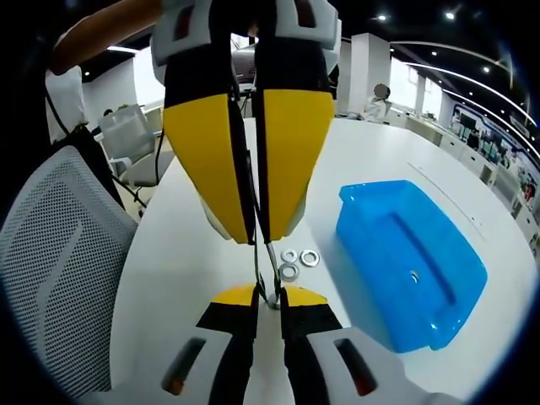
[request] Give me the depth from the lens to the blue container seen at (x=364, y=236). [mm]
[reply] 133 mm.
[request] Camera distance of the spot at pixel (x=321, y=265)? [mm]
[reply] 156 mm.
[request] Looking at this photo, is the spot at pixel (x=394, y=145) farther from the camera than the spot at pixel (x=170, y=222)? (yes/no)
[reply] Yes.
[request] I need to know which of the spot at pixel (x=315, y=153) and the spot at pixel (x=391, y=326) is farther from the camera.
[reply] The spot at pixel (x=391, y=326).
